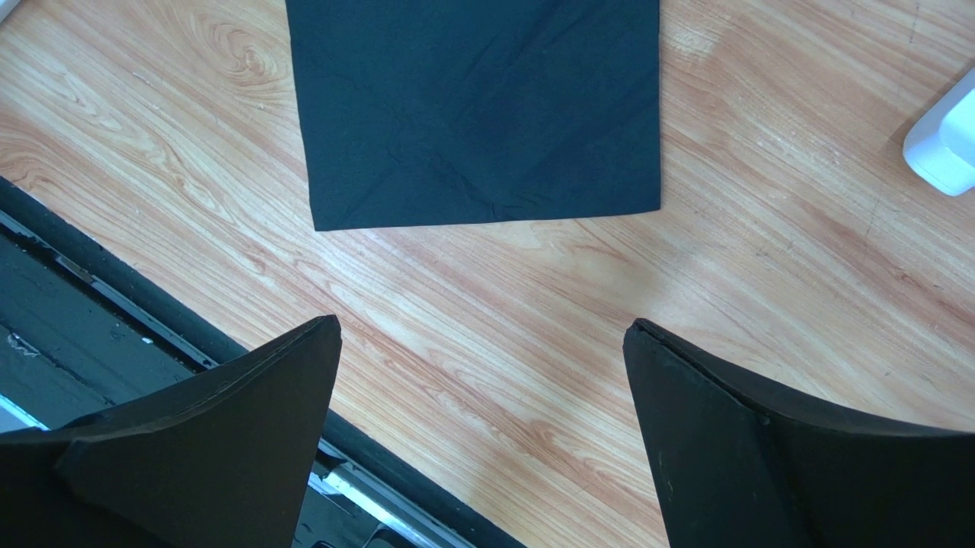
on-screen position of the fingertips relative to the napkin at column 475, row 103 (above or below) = below
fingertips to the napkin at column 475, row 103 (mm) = 157
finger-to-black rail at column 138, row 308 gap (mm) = 310
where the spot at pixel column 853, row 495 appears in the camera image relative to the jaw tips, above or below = below
